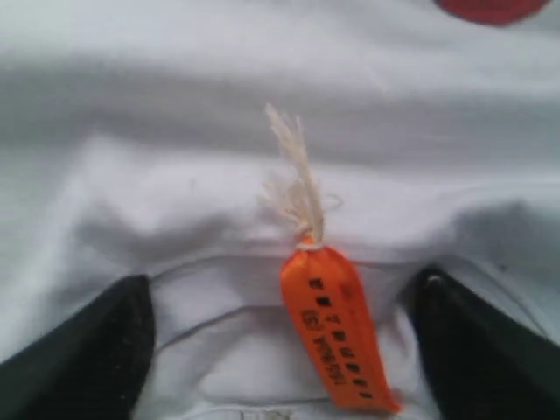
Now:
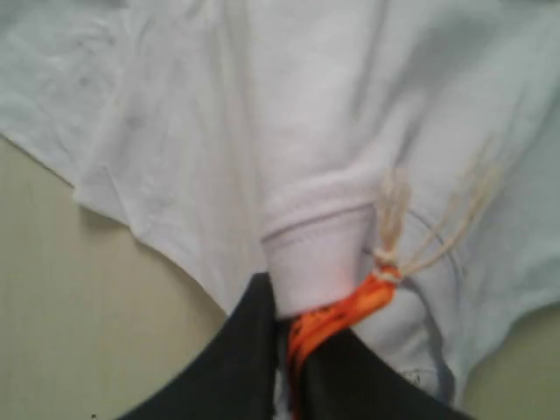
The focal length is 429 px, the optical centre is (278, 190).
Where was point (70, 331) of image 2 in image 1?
out of view
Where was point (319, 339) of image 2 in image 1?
on the gripper
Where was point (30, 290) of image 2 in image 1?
out of view
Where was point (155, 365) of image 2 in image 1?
out of view
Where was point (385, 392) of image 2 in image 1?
on the gripper
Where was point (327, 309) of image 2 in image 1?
on the gripper
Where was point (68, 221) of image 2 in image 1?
out of view
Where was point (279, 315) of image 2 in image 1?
on the gripper
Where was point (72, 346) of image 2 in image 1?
out of view
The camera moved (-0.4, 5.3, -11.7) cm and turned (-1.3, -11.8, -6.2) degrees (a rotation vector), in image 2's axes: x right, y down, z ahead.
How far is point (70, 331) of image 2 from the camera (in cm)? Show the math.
In image 1: out of view, so can't triangulate
Depth by eye: about 30.4 cm
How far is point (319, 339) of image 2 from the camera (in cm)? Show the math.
In image 1: it moves with the camera, so can't triangulate
Depth by eye: about 8.2 cm
